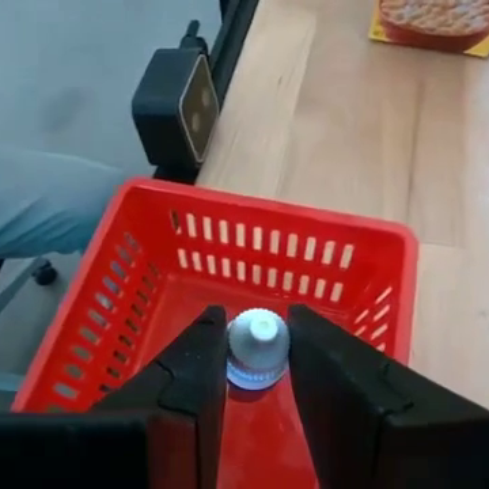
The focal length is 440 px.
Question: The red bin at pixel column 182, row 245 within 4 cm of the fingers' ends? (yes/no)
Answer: No.

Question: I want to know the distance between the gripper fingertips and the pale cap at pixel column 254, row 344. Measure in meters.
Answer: 0.011 m.

